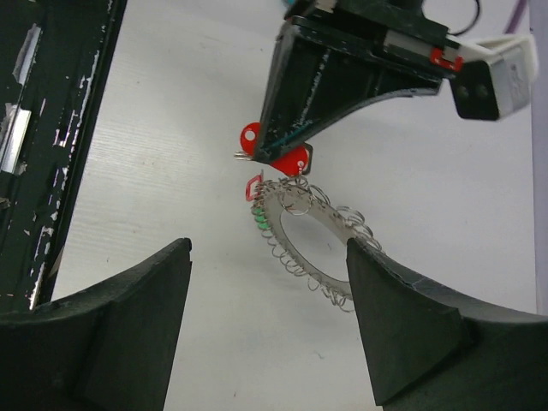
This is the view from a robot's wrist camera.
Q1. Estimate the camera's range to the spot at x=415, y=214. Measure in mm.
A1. Maybe 498 millimetres.

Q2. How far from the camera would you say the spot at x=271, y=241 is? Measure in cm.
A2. Estimated at 42.0 centimetres.

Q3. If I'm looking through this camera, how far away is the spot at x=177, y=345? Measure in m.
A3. Close to 0.367 metres.

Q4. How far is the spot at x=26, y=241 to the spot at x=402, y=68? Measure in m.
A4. Looks like 0.373 metres.

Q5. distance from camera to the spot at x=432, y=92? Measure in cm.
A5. About 20.6 centimetres.

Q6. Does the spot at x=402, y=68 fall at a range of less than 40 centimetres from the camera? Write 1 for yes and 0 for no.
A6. 1

